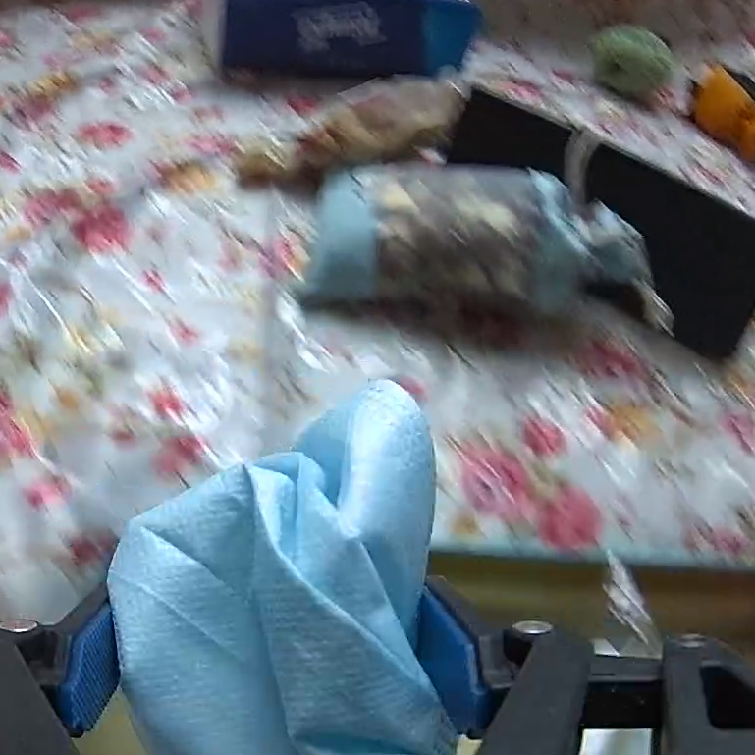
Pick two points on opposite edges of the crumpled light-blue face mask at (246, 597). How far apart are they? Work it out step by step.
Actual span: about 5.3 cm
Edges: (114, 609), (425, 583)
Apparent span = sqrt((425 - 114)^2 + (609 - 583)^2) = 312 px
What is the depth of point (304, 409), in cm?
24.6
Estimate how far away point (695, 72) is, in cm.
50.4
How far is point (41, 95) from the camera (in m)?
0.346
